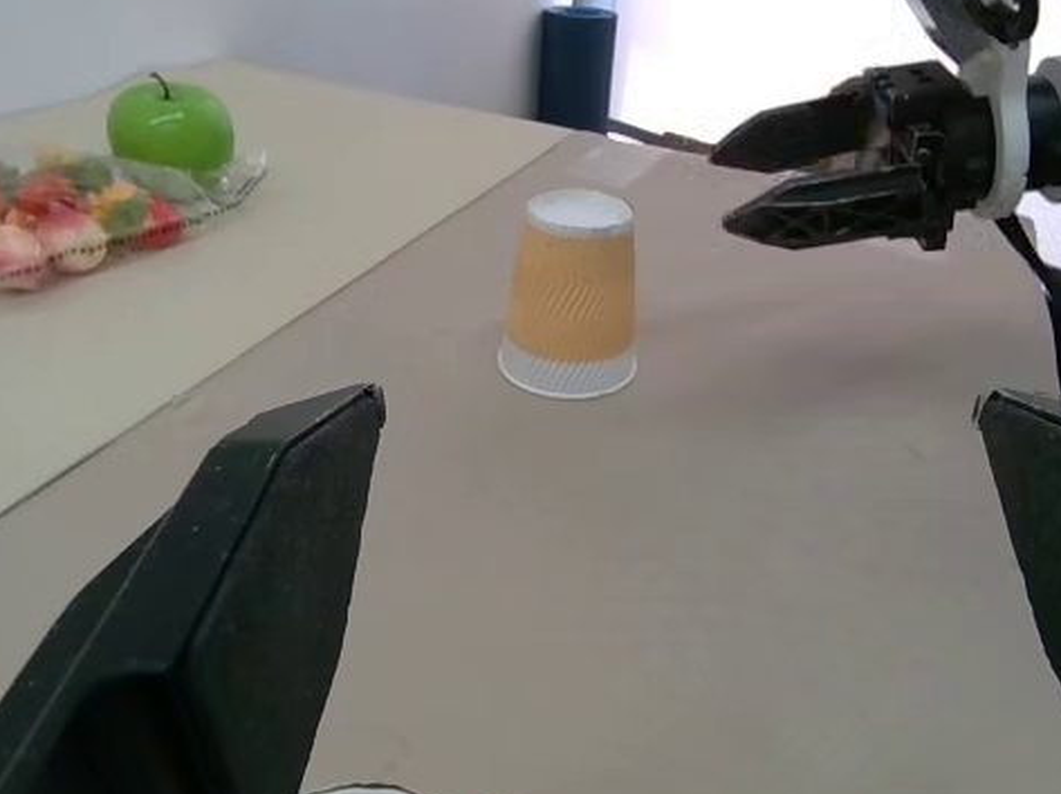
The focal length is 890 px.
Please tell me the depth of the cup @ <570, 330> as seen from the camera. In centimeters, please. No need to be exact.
43

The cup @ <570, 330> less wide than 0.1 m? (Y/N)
Y

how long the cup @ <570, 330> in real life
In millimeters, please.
103

